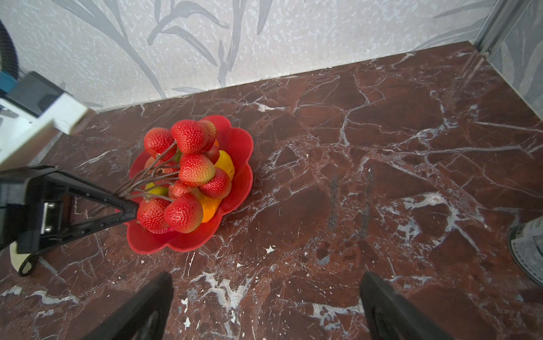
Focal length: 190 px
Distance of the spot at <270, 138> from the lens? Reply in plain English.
I'd say 39.1 cm.

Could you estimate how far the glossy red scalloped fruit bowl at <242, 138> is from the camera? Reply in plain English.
Close to 34.8 cm.

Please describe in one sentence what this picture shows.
A robotic gripper reaches from the left towards a bunch of red, strawberry-like fruit in a red scalloped bowl on a dark reddish-brown marbled surface, with a pale, leaf-patterned wall behind.

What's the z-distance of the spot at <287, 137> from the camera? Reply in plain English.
Somewhere near 38.2 cm.

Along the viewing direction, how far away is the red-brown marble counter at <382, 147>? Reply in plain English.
Depth: 32.4 cm.

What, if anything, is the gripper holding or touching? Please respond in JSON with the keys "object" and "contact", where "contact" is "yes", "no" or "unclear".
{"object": "stems of a bunch of red, strawberry-like fruit", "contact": "unclear"}

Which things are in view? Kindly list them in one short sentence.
In view are a gripper, a red bowl, red strawberry-like fruit on stems, yellow fruit-like items, a marbled surface, a patterned wall and a partly visible object at the right edge.

